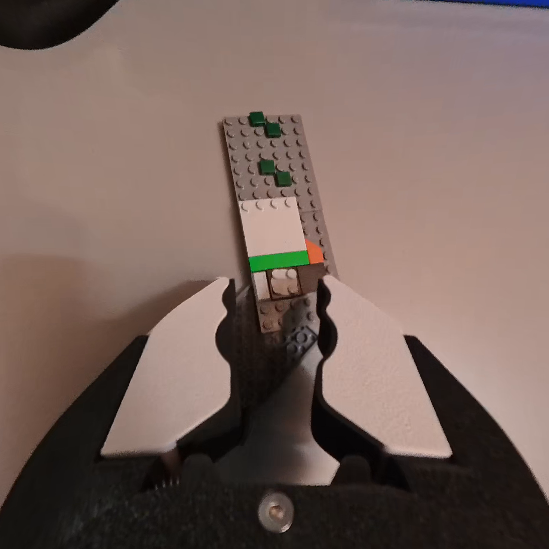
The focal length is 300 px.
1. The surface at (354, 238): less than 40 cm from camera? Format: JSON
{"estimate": true}
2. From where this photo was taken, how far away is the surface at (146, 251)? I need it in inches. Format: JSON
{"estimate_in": 6.5}
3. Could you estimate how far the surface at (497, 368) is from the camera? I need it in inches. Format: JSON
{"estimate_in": 6.6}
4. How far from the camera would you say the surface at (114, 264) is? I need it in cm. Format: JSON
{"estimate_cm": 16.3}
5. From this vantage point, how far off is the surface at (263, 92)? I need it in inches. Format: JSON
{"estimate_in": 7.9}
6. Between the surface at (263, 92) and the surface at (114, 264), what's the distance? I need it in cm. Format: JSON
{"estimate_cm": 13.9}
